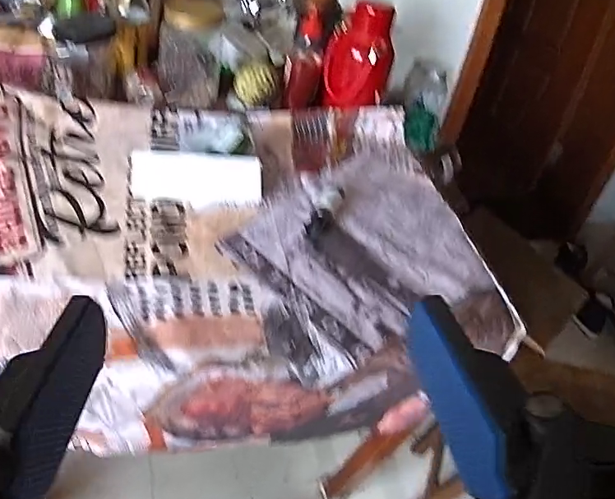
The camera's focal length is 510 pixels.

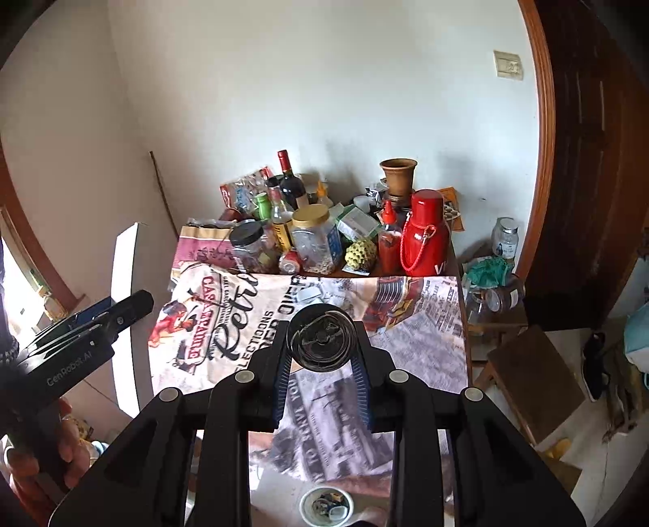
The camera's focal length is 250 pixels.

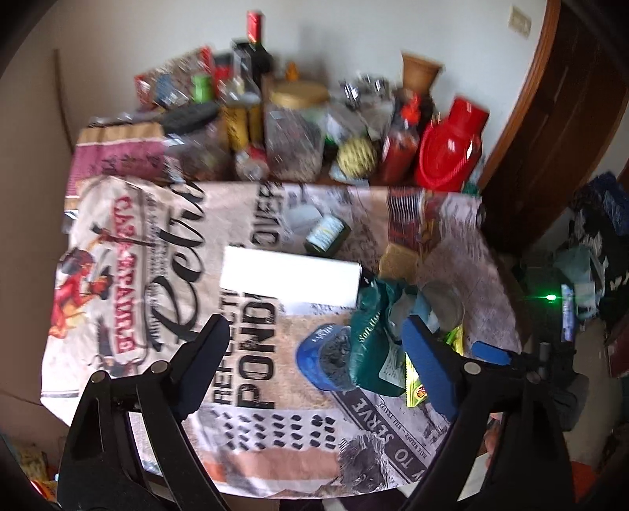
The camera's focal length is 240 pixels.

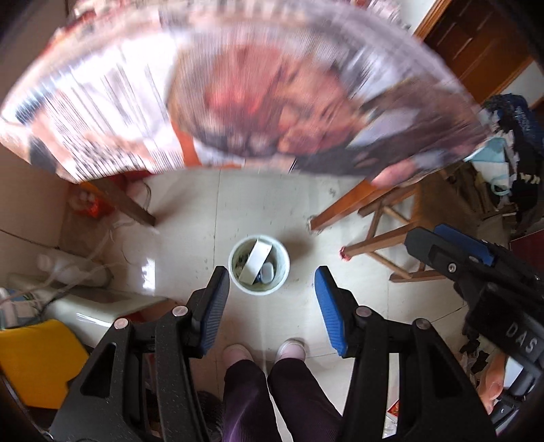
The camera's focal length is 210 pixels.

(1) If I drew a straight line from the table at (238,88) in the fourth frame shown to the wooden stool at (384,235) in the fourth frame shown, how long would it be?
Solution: I'd say 583 millimeters.
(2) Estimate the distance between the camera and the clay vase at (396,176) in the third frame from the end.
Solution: About 489 millimeters from the camera.
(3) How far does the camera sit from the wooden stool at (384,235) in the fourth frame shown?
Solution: I'd say 571 millimeters.
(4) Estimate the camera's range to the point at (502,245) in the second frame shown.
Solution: Somewhere near 648 millimeters.
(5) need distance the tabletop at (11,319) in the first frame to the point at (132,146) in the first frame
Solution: Around 306 millimeters.
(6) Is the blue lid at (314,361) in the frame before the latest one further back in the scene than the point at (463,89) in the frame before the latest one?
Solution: No
